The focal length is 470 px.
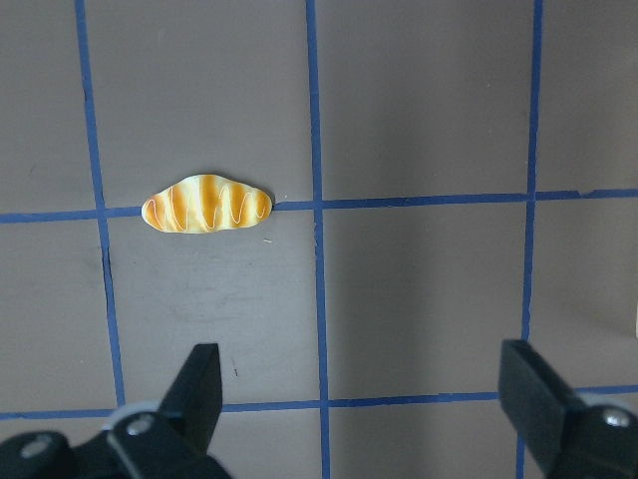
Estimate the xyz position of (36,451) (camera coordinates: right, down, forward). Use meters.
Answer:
(-0.056, 0.041, 0.089)

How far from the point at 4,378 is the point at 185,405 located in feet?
1.776

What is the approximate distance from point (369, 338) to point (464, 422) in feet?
0.501

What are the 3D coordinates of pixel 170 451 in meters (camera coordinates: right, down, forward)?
(-0.030, 0.041, 0.089)

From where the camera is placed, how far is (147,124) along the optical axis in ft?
1.578

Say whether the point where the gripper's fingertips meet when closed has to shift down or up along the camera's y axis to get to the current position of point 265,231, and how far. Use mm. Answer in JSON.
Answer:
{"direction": "up", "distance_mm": 46}

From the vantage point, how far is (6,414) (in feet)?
1.735

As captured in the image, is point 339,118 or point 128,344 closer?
point 339,118

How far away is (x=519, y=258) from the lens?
51.3 centimetres

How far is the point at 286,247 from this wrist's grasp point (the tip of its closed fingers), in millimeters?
352

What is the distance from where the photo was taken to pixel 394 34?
1.551 ft

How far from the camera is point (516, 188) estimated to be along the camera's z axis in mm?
500

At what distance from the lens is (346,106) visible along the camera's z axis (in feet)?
1.585

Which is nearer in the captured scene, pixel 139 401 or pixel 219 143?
pixel 219 143

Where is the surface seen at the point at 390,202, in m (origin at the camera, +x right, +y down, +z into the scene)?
(0.068, -0.038, 0.500)

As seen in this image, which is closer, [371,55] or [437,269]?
[371,55]

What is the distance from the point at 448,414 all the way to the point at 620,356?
209 millimetres

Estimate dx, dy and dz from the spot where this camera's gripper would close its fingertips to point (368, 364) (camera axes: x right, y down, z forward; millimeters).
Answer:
(35, 105, 371)

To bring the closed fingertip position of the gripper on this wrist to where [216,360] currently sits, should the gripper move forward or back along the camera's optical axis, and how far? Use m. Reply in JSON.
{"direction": "back", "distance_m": 0.022}

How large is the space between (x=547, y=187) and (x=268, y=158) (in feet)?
0.985

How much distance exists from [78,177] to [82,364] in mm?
209

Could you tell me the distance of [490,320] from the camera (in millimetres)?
524

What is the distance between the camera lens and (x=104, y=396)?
1.735ft

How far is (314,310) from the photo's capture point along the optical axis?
518 mm

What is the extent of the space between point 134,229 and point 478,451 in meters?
0.468
